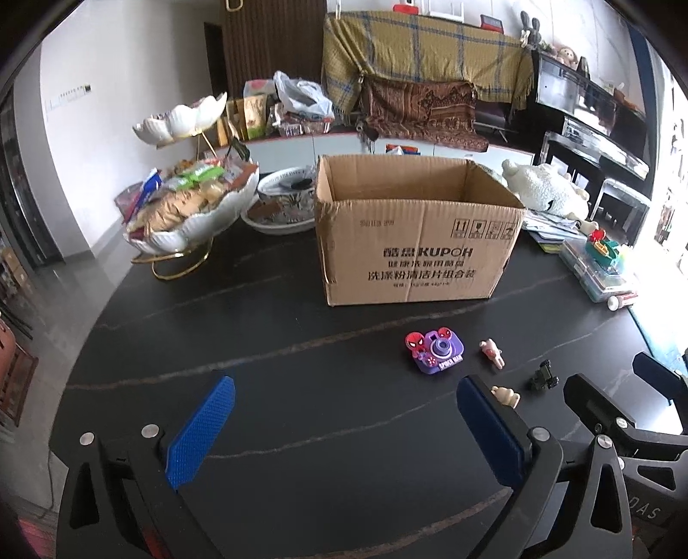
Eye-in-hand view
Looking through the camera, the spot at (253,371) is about 0.287 m away.
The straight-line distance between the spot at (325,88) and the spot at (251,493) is 1.679 m.
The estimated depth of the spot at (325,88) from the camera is 1.151 m.
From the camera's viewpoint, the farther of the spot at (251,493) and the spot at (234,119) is the spot at (234,119).
